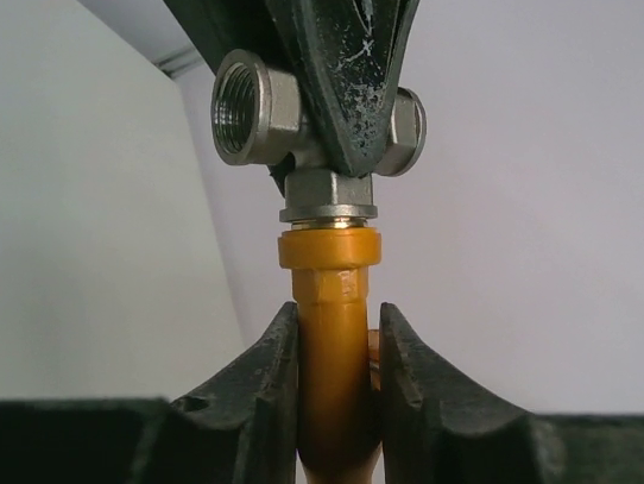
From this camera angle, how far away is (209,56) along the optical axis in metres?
0.126

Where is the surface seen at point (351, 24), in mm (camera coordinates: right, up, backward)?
(7, 50, -108)

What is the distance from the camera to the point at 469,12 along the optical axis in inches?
30.09

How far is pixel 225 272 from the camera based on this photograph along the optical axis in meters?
0.800

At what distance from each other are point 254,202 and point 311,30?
28.50 inches

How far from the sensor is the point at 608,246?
63.6 centimetres

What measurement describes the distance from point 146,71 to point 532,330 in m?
0.739

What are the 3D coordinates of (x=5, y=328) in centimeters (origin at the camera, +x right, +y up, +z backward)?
(-25.8, -7.1, -38.9)

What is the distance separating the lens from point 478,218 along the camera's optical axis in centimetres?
70.2

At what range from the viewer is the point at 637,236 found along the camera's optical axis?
627 mm

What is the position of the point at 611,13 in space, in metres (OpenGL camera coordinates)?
(0.444, 0.350, -0.693)

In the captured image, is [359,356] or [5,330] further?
[5,330]

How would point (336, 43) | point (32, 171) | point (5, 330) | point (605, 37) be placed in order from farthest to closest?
point (605, 37) → point (32, 171) → point (5, 330) → point (336, 43)

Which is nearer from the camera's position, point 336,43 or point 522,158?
point 336,43

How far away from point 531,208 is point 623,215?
0.124 m

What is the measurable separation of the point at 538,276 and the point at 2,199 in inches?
25.72

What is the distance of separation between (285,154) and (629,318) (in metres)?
0.675

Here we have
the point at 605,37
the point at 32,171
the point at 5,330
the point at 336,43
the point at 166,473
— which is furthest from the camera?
the point at 605,37

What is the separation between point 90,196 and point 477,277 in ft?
1.734

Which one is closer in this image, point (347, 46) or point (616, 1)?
point (347, 46)

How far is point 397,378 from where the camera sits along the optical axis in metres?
0.090

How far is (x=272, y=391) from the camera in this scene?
80 millimetres

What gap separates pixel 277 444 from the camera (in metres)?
0.074
